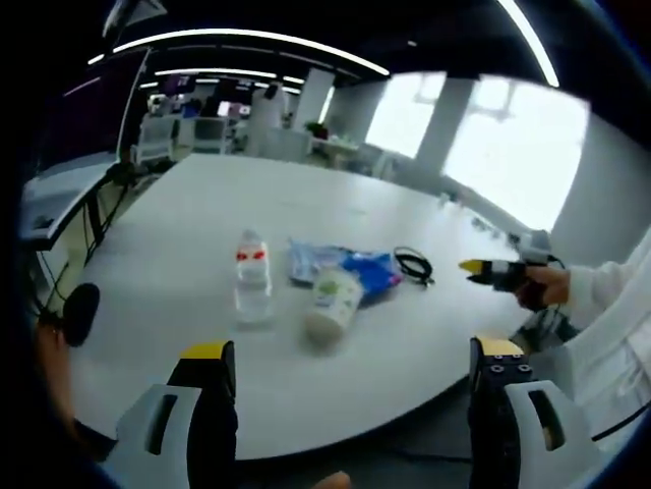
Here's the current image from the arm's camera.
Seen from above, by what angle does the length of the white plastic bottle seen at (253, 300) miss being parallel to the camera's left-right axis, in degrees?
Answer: 75
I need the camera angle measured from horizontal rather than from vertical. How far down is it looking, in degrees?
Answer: 30
